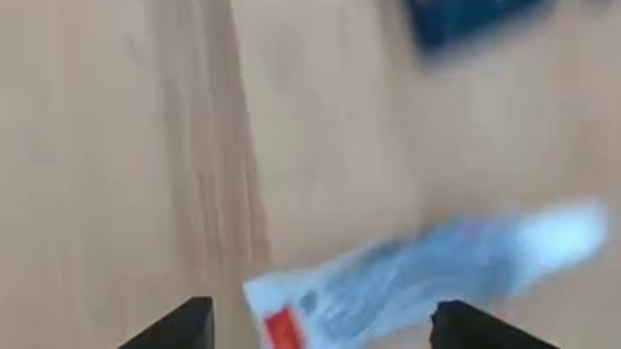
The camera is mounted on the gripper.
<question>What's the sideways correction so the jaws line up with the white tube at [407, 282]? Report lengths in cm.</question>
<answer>right: 3.2 cm</answer>
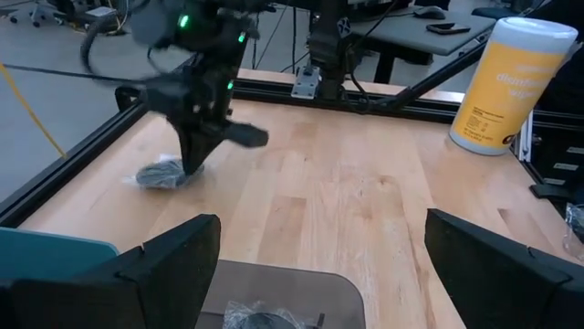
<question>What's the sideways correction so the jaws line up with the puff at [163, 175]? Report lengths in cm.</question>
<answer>left: 18.9 cm</answer>
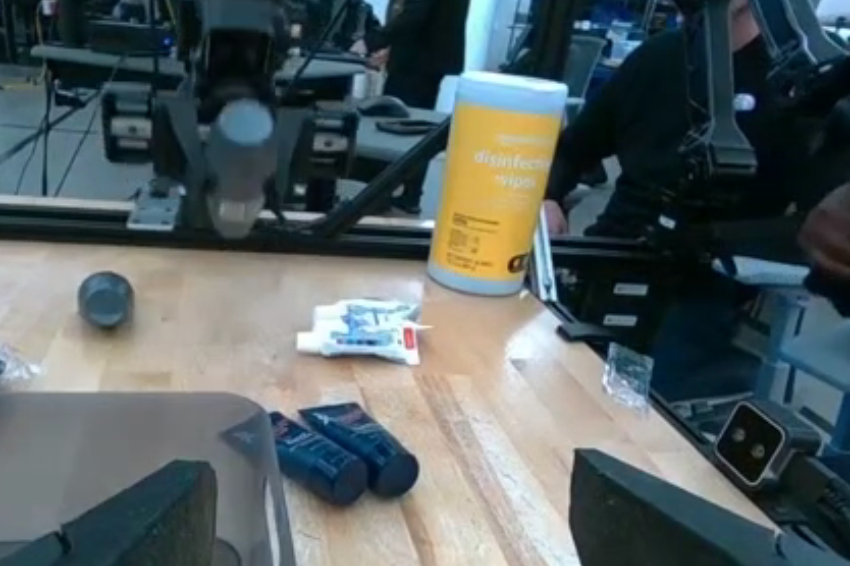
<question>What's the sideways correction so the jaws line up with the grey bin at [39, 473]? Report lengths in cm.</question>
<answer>left: 14.9 cm</answer>
